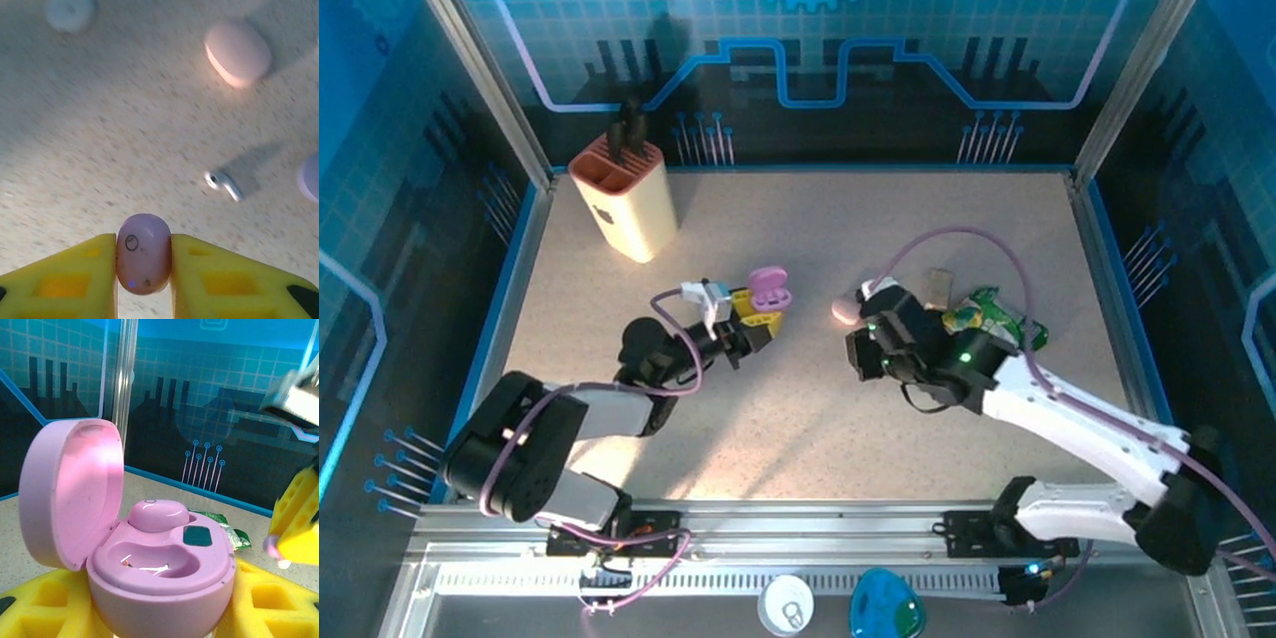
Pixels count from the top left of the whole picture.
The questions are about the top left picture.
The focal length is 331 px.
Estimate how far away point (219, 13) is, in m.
0.303
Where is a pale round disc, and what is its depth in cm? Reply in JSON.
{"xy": [70, 7], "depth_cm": 31.3}
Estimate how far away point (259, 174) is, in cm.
25.9
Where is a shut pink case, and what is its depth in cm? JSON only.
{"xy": [237, 52], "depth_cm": 26.2}
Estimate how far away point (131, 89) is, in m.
0.300
